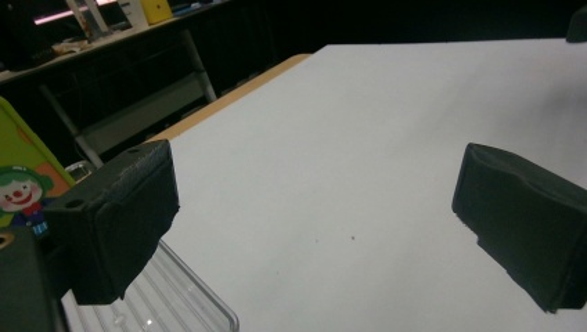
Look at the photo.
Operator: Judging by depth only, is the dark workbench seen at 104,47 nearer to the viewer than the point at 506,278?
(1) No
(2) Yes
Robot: 1
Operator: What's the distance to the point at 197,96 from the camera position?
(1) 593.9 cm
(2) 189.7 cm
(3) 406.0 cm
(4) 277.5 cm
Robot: 2
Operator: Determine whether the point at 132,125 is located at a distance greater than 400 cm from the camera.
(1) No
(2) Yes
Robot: 1
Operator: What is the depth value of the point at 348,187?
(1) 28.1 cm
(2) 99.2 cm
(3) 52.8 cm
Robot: 1
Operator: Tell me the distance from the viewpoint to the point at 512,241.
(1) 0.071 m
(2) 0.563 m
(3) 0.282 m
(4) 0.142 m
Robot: 1
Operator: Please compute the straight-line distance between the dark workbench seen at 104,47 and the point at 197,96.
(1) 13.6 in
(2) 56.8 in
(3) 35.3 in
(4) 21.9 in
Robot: 3
